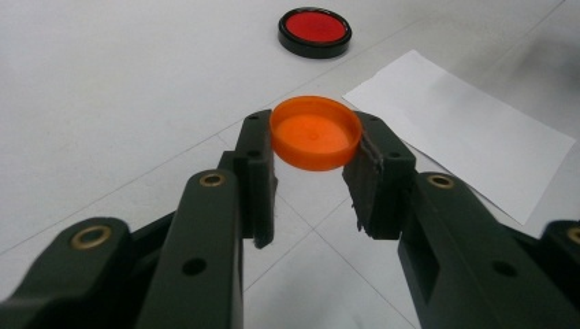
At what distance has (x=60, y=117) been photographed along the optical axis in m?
0.20

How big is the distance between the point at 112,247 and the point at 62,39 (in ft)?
0.93

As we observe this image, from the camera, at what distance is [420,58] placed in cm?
28.3

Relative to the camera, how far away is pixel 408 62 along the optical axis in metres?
0.28

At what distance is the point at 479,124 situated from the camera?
0.23 m

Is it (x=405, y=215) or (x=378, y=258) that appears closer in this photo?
(x=405, y=215)

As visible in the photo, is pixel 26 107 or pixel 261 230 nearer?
pixel 261 230

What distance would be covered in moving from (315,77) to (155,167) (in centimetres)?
14.5

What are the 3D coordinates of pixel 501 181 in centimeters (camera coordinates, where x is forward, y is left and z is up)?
(19.9, -14.3, -1.1)

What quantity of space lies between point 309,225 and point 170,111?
0.422 ft

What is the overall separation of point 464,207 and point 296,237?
0.356ft

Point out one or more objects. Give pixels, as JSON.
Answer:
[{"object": "orange cap", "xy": [315, 132]}]

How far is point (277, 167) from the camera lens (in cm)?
19.1

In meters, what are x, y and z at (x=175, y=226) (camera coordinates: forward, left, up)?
(0.061, 0.023, -0.013)

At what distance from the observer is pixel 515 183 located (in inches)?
7.87

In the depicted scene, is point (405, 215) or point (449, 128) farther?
point (449, 128)

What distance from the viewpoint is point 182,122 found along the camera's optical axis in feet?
0.68

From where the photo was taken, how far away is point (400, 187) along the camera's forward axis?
81 mm
